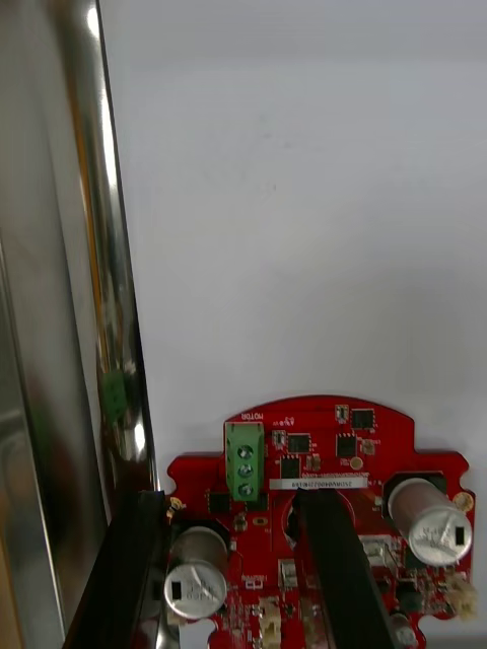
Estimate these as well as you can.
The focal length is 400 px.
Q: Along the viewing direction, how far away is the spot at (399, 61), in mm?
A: 95 millimetres.
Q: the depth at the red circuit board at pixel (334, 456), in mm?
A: 114 millimetres.
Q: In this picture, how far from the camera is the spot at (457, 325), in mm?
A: 109 millimetres.
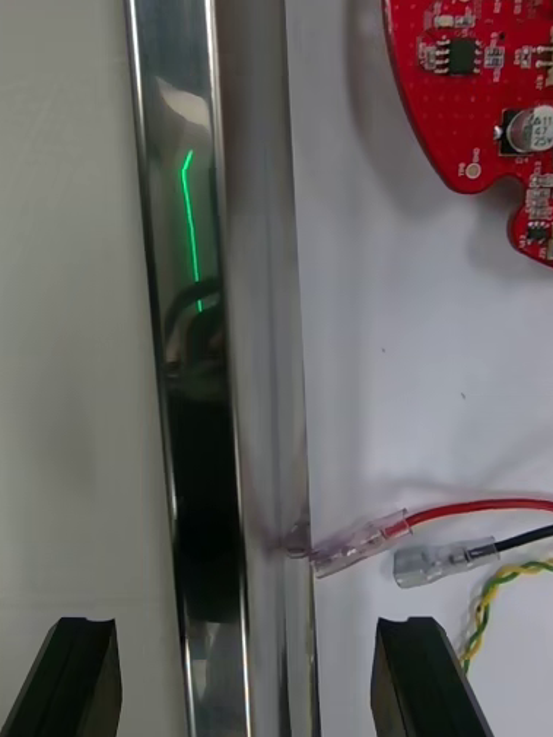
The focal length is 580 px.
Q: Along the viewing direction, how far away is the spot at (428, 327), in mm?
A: 110 millimetres.
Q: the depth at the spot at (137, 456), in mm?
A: 121 millimetres.
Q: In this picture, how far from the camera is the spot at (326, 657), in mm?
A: 133 millimetres.
